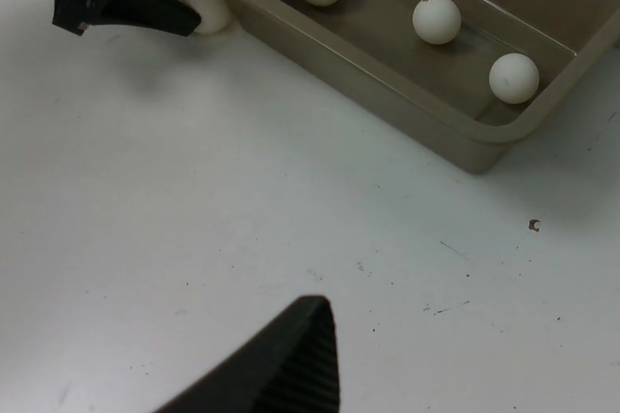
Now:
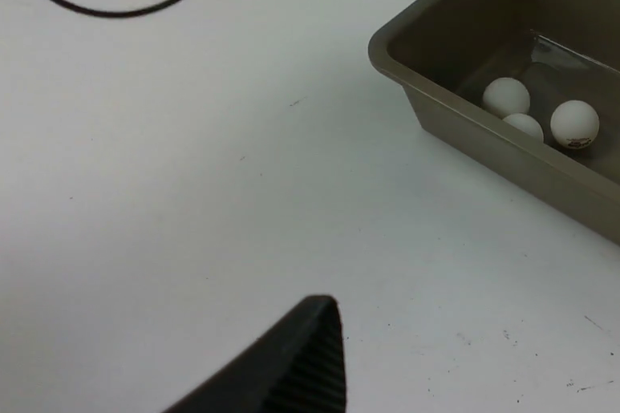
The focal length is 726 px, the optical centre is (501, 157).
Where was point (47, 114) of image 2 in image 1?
out of view
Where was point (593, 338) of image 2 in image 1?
[449, 263]
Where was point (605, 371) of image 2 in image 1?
[462, 293]
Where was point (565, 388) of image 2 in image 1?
[421, 313]
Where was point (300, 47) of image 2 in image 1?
out of view
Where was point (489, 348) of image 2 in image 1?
[343, 281]
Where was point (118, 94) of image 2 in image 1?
out of view
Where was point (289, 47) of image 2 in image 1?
out of view
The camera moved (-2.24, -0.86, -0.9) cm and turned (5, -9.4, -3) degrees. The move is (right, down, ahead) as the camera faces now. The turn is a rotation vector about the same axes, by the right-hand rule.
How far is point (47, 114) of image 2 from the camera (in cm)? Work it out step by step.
Match in image 1: out of view, so can't triangulate
Depth ≈ 63.2 cm
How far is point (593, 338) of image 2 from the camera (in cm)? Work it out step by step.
Match in image 1: (449, 263)
Lens distortion: small
Corrected for the turn = (449, 263) rotated by (-5, 9.4, 3) degrees = (561, 329)
Disparity in x = 561 - 593 = -32 px
Pixels from centre = 561 - 501 = 60 px
Depth = (focal length * move right - pixels from centre * move ahead) / disparity = (726 * (-2.24) - 60 * (-0.9)) / (-32) = (-1626.24 - (-54)) / (-32) = -1572.24 / (-32) = 49.1 cm
